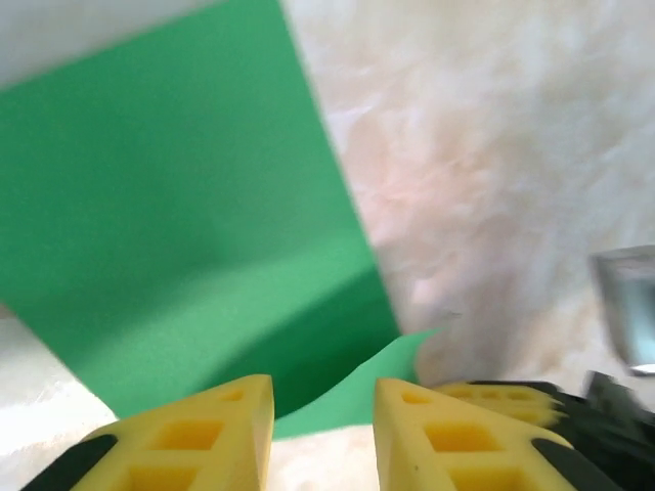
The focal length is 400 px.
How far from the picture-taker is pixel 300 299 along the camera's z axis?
0.14 meters

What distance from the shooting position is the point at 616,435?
0.12 m

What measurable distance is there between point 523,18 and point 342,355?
162 mm

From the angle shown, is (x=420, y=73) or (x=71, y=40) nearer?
(x=71, y=40)

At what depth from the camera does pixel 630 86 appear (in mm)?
234

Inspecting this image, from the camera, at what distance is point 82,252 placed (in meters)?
0.10

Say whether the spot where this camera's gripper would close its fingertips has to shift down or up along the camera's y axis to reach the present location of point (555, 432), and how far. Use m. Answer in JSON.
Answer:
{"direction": "down", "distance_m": 0.025}

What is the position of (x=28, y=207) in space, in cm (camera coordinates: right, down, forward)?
(-6.9, -1.0, 9.4)

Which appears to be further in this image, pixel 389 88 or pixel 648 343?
pixel 389 88

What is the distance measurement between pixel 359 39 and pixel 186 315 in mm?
104

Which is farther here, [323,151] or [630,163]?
[630,163]

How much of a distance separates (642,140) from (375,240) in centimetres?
22.5

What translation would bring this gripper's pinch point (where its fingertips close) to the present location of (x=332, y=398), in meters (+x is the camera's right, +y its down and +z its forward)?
(0.004, 0.025, 0.066)

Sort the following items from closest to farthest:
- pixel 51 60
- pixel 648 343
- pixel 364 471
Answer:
pixel 51 60, pixel 648 343, pixel 364 471

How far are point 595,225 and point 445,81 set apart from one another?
0.16 metres

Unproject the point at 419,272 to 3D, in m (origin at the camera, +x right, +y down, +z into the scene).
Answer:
(0.042, 0.010, 0.171)

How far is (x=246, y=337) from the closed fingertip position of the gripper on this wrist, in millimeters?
47

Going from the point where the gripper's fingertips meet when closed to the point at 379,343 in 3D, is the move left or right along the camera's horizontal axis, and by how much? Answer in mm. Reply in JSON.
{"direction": "right", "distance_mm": 23}

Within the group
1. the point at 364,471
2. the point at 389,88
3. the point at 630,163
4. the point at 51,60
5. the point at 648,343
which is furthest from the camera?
the point at 630,163

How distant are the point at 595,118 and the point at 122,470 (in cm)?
26.5

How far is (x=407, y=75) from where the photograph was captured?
14.5 cm

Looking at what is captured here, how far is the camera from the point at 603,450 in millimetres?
122

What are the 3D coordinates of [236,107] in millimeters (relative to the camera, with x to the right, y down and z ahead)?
(-24, -40, 115)

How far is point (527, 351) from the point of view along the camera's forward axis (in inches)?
9.33

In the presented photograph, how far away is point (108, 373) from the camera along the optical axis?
112 millimetres

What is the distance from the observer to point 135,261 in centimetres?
10.9

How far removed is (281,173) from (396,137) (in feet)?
0.16
